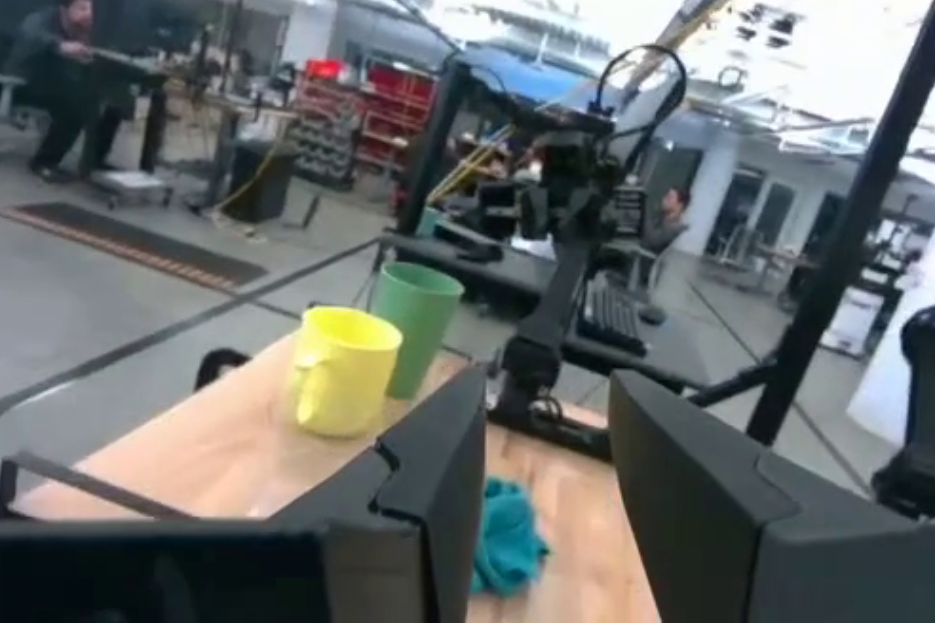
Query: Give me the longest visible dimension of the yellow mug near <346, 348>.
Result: Roughly 110 mm.
